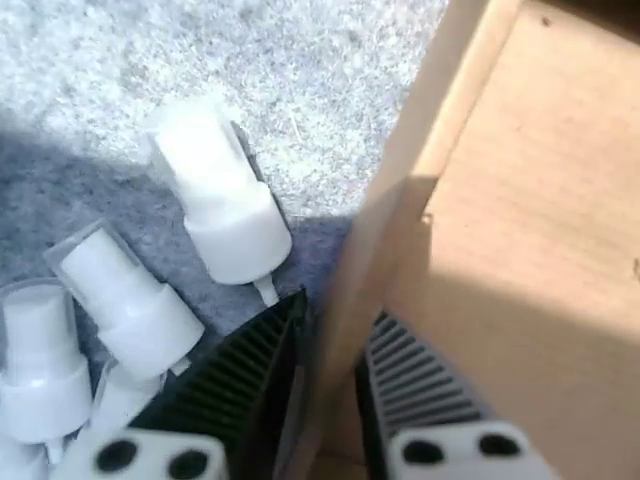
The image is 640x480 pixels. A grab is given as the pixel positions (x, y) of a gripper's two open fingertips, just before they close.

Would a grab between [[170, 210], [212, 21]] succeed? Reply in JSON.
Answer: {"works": false, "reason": "slips"}

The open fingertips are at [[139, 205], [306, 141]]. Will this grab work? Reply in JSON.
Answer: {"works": true}

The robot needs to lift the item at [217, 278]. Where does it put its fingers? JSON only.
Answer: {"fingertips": [[146, 215], [304, 148]]}

